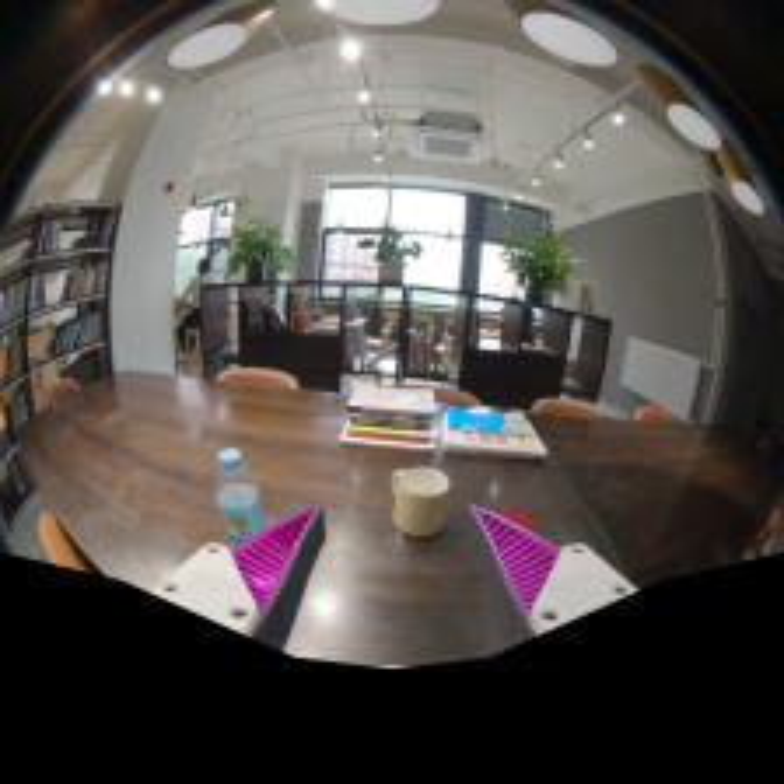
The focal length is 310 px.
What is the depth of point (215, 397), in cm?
98.1
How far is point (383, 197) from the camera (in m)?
5.535
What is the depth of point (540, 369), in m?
1.859
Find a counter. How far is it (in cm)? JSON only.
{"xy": [159, 439], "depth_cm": 64.2}
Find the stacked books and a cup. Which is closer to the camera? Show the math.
Stacked books: at (442, 428), depth ~ 83.0 cm
Cup: at (421, 502), depth ~ 44.1 cm
Compare the depths: 44.1 < 83.0
Closer to the camera: cup
